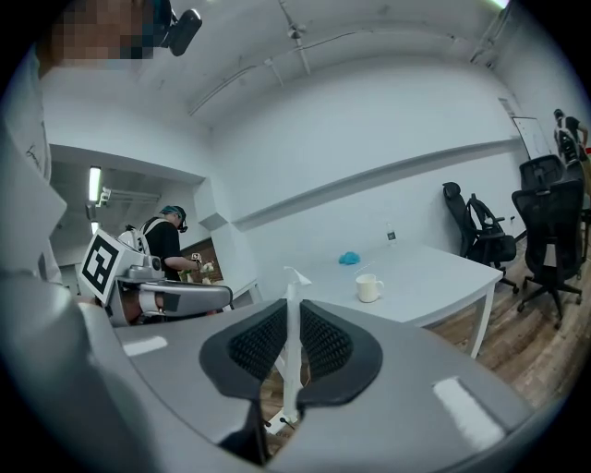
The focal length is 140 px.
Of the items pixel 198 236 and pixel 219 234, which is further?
pixel 198 236

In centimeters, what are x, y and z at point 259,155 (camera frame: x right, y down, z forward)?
(-42.7, -92.4, 151.1)

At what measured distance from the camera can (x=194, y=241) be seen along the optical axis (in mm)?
2054

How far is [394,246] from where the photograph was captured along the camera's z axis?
1.043 metres

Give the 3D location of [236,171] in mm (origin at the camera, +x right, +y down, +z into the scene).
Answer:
(-753, -792, 1623)

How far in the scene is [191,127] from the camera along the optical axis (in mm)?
1452

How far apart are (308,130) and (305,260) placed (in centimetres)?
145.2

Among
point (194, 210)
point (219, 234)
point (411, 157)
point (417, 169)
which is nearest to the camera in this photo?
point (411, 157)

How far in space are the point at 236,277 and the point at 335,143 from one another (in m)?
1.959

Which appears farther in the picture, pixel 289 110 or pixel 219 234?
pixel 219 234

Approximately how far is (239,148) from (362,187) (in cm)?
158.6

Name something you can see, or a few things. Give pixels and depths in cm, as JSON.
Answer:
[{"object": "mug", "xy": [368, 288], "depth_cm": 48.8}]

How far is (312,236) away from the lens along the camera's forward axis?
5.051ft

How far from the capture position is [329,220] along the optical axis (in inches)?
58.00

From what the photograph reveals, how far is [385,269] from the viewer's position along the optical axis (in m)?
0.711

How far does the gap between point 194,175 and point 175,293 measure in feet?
6.324

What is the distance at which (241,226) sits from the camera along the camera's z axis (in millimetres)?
1812

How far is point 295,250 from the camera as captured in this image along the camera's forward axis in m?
1.608
